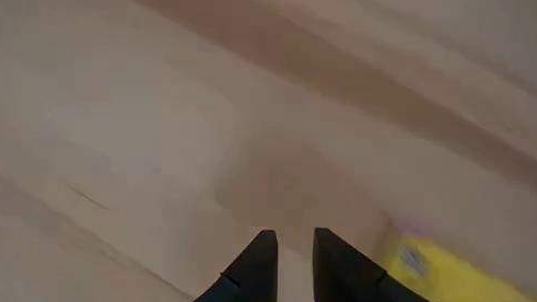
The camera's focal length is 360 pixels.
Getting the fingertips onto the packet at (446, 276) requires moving 7.7 centimetres to the right, 4.0 centimetres down and 3.8 centimetres forward.
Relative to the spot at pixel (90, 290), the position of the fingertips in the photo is higher.
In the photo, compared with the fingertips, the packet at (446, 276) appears lower.
